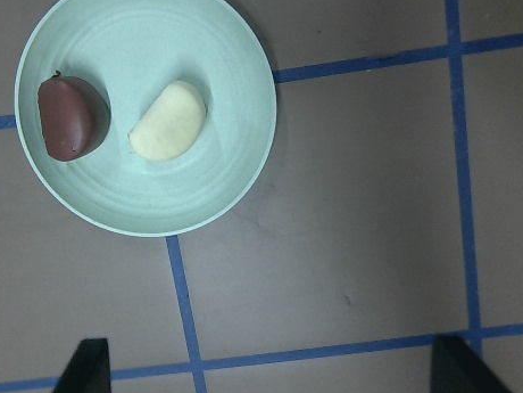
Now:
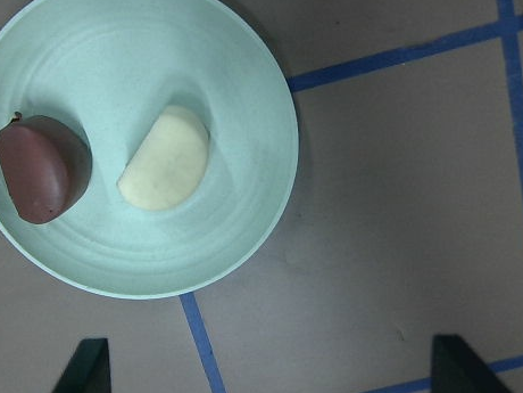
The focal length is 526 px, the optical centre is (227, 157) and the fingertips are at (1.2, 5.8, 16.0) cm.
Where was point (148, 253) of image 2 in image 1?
[145, 201]
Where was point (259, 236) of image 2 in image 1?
[236, 195]
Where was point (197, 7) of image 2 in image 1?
[208, 5]
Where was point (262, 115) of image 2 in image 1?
[250, 98]
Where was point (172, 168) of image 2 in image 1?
[173, 127]
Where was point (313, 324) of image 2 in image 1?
[275, 281]
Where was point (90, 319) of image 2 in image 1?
[90, 255]
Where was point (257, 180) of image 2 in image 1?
[241, 151]
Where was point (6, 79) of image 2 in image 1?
[52, 44]
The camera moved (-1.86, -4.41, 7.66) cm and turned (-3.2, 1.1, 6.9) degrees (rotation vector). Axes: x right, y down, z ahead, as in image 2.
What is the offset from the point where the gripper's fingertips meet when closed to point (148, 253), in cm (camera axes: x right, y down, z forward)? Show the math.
In image 1: (145, 201)
Lens distortion: small
Corrected for the turn = (145, 201) rotated by (3.2, -1.1, -6.9) degrees = (139, 182)
Disparity in y = 182 - 253 = -71 px
Pixels from centre = 182 - 157 = 25 px
Depth = (focal length * move down - pixels from centre * move ahead) / disparity = (526 * (-4.41) - 25 * 7.66) / (-71) = (-2319.66 - 191.5) / (-71) = -2511.16 / (-71) = 35.4 cm
Right of the camera = (x - centre x) * depth / focal length = (148 - 227) * 35.4 / 526 = -5.3 cm
Down from the camera = (y - centre y) * depth / focal length = (253 - 157) * 35.4 / 526 = 6.5 cm
Offset = (right, down, depth) - fingertips = (-5.3, 6.5, 35.4) - (1.2, 5.8, 16.0) = (-6.5, 0.7, 19.4) cm
Between the fingers? no
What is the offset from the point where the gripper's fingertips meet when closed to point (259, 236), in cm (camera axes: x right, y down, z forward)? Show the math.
In image 1: (236, 195)
Lens distortion: small
Corrected for the turn = (236, 195) rotated by (3.2, -1.1, -6.9) degrees = (229, 165)
Disparity in y = 165 - 236 = -71 px
Pixels from centre = 165 - 157 = 8 px
Depth = (focal length * move down - pixels from centre * move ahead) / disparity = (526 * (-4.41) - 8 * 7.66) / (-71) = (-2319.66 - 61.28) / (-71) = -2380.94 / (-71) = 33.5 cm
Right of the camera = (x - centre x) * depth / focal length = (259 - 227) * 33.5 / 526 = 2.0 cm
Down from the camera = (y - centre y) * depth / focal length = (236 - 157) * 33.5 / 526 = 5.0 cm
Offset = (right, down, depth) - fingertips = (2.0, 5.0, 33.5) - (1.2, 5.8, 16.0) = (0.8, -0.8, 17.5) cm
Between the fingers? no
